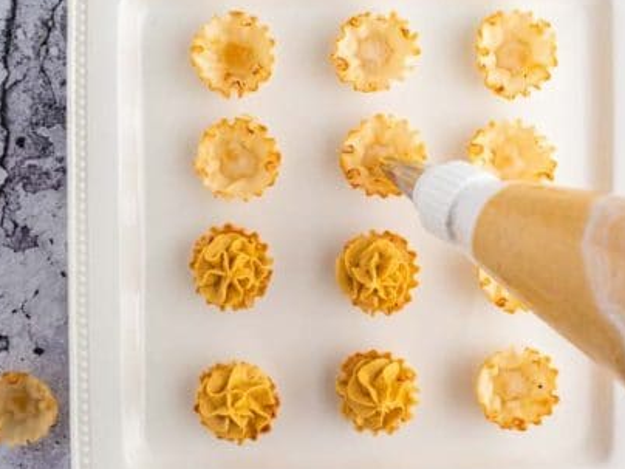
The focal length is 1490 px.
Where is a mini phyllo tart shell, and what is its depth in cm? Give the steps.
Position in the image: (515, 53)
Edge pixels: (514, 98), (515, 11)
Apparent span = √((515 − 514)² + (98 − 11)²) = 87 px
Actual span ≈ 4.6 cm
Distance = focal length × actual span / apparent span = 1490 × 4.6 / 87 = 78.8 cm
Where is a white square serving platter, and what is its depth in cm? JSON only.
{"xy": [319, 214], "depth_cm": 80.2}
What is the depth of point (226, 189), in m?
0.791
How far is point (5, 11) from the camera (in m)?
0.843
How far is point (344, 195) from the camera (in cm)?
80.1
